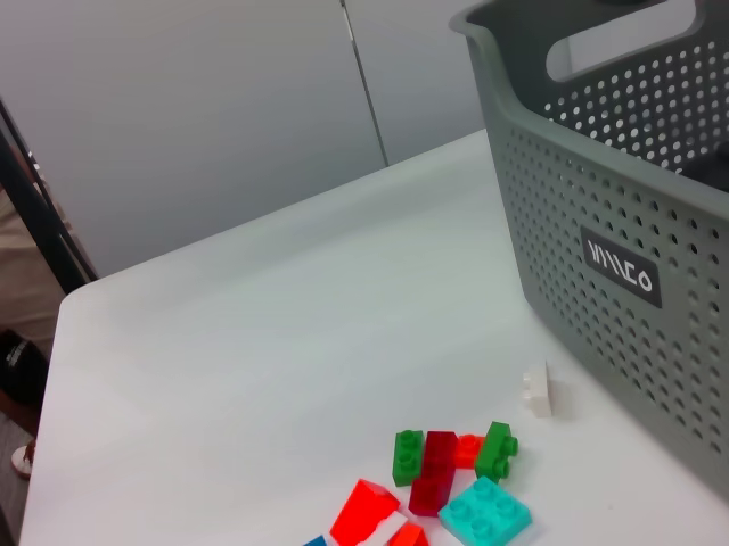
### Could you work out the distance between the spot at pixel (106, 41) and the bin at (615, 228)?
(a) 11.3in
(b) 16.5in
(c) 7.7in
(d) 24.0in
d

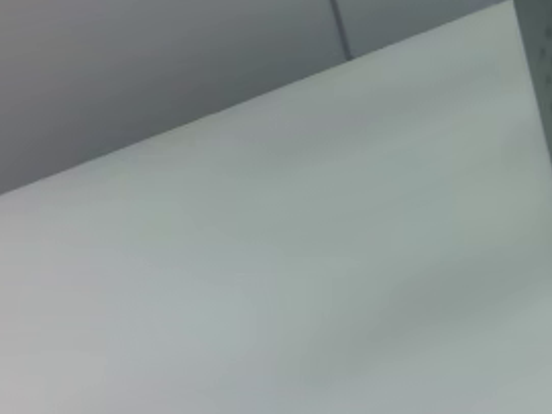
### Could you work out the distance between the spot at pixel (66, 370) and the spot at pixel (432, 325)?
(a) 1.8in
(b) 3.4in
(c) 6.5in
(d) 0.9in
c

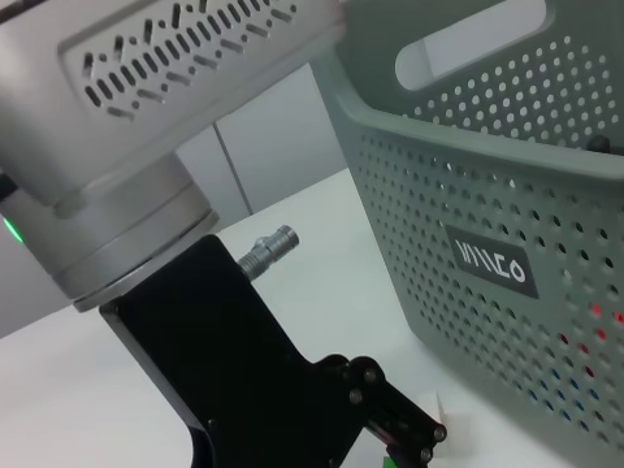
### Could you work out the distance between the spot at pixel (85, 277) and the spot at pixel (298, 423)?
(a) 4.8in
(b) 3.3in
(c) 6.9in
b

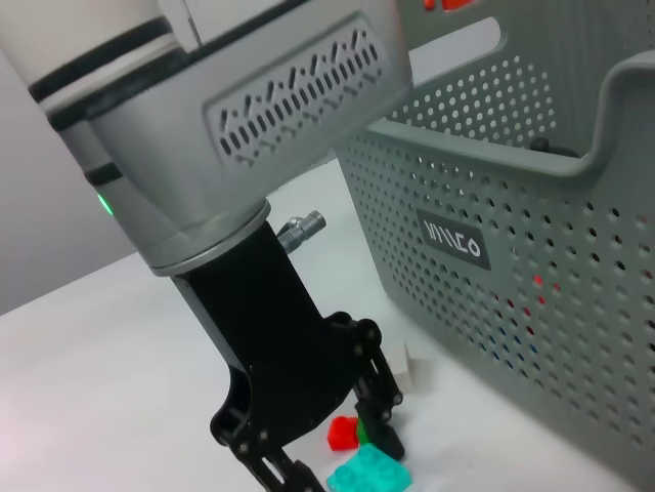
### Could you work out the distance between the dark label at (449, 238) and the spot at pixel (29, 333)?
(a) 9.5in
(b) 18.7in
b

